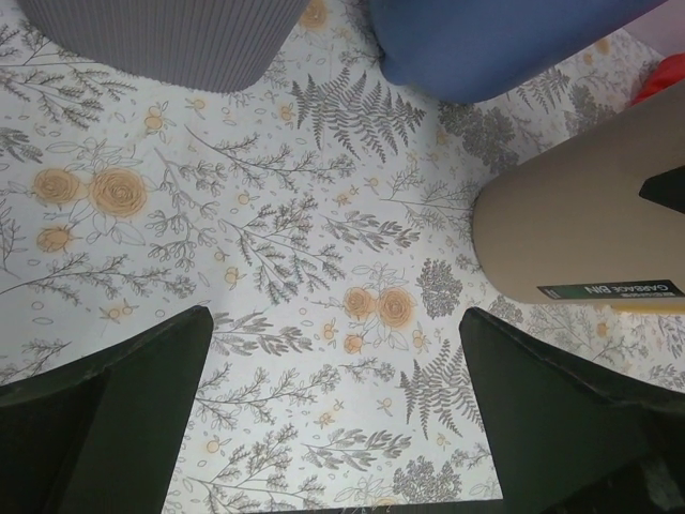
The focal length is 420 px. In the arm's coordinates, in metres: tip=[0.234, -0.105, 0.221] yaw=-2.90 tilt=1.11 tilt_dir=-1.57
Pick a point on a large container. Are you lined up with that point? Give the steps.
Large container: at (581, 225)
Going straight down, the gripper lands at: (224, 328)
Error right in the image ≈ 0.255 m
Error up in the image ≈ 0.082 m
Image right, in the arm's axes = (cos(yaw), sin(yaw)) = (cos(-2.90), sin(-2.90)) = (-0.971, -0.239)
Image up, in the arm's axes = (-sin(yaw), cos(yaw)) = (0.239, -0.971)
Move = error right × image right + error up × image up = 0.255 × (-0.971, -0.239) + 0.082 × (0.239, -0.971) = (-0.228, -0.141) m
Goal = tip + move = (0.234, -0.105) + (-0.228, -0.141) = (0.006, -0.246) m
Length of the move = √((-0.228)² + (-0.141)²) = 0.268 m
Lined up (within 0.02 m)? 0.268 ≥ 0.02, so no
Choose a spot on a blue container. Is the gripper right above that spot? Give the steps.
Blue container: at (465, 50)
Going straight down, the gripper lands at: (224, 328)
Error right in the image ≈ 0.179 m
Error up in the image ≈ 0.245 m
Image right, in the arm's axes = (cos(yaw), sin(yaw)) = (cos(-2.90), sin(-2.90)) = (-0.971, -0.239)
Image up, in the arm's axes = (-sin(yaw), cos(yaw)) = (0.239, -0.971)
Move = error right × image right + error up × image up = 0.179 × (-0.971, -0.239) + 0.245 × (0.239, -0.971) = (-0.115, -0.281) m
Goal = tip + move = (0.234, -0.105) + (-0.115, -0.281) = (0.119, -0.386) m
Length of the move = √((-0.115)² + (-0.281)²) = 0.304 m
Lined up (within 0.02 m)? 0.304 ≥ 0.02, so no
